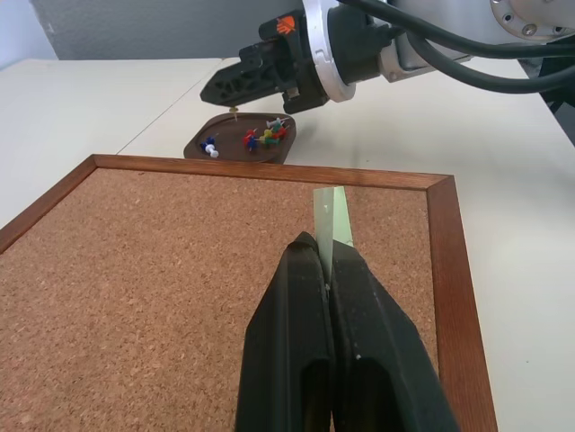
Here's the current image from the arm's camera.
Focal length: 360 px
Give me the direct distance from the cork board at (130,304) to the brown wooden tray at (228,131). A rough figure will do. 0.19 m
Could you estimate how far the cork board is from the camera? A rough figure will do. 0.18 m
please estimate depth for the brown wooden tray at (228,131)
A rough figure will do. 0.33 m
